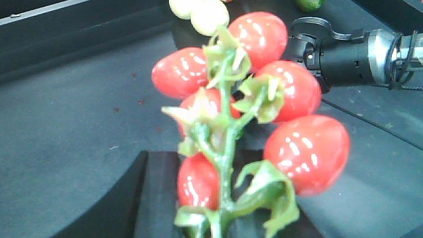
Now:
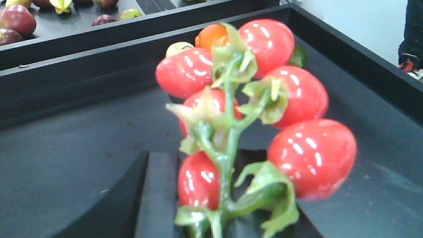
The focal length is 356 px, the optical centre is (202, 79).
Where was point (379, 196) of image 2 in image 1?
[403, 146]
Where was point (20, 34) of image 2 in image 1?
out of view
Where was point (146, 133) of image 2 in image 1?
[153, 86]
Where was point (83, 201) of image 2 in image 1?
[92, 159]
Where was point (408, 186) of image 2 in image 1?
out of view
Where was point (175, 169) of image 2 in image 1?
on the gripper
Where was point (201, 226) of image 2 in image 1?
moved
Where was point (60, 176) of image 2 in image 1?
[66, 133]
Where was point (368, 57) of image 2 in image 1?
out of view
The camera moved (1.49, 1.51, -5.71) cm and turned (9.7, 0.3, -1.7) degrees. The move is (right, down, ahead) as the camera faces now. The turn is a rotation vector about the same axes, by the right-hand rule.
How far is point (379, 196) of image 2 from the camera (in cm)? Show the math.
In image 1: (403, 146)
Lens distortion: small
Without the rotation = (403, 146) rotated by (-9.7, -0.3, 1.7) degrees = (407, 217)
Parallax in x = 407 - 379 = 28 px
Pixels from centre = 407 - 202 = 205 px
Depth = (focal length · move right - pixels from centre · move ahead) / parallax = (356 · 1.49 - 205 · (-5.71)) / 28 = (530.44 - (-1170.55)) / 28 = 1700.99 / 28 = 60.7 cm
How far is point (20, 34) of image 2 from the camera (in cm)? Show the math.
In image 1: out of view, so can't triangulate
Depth by eye ≈ 105.1 cm
